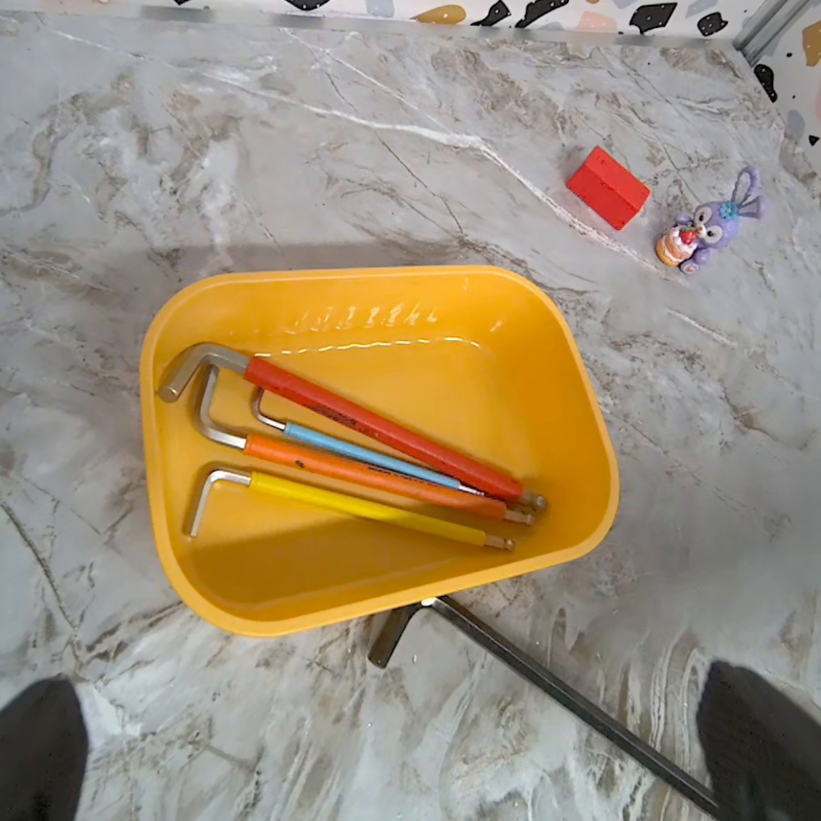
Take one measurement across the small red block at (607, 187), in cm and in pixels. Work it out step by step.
Actual size: about 5.6 cm
Edge pixels: (582, 166), (637, 213)
Size in the image = sqrt((637 - 582)^2 + (213 - 166)^2) = 72 px
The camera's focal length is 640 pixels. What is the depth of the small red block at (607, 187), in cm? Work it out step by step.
Depth = focal length * actual size / size in the image = 640 * 5.6 / 72 = 49.8 cm
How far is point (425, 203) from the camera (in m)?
0.474
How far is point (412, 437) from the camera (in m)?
0.373
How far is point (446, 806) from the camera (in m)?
0.316
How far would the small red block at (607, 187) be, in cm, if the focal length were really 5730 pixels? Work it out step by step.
Depth = focal length * actual size / size in the image = 5730 * 5.6 / 72 = 445.7 cm
